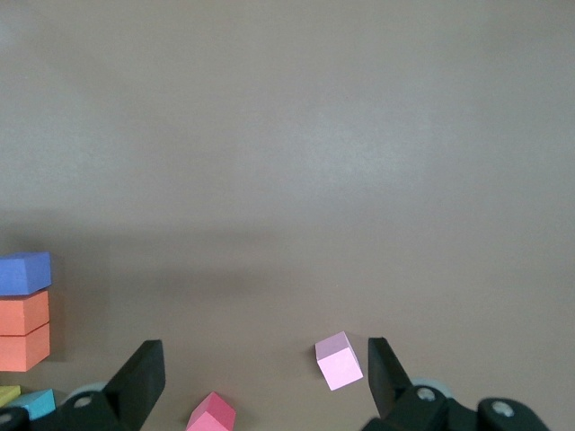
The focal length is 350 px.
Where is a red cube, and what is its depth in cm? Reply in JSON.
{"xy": [212, 413], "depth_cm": 60.2}
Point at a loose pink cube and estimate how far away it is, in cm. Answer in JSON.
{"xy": [339, 361], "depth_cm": 58.5}
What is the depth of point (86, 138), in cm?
61.1
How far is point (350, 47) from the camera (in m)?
0.595
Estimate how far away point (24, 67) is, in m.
0.601
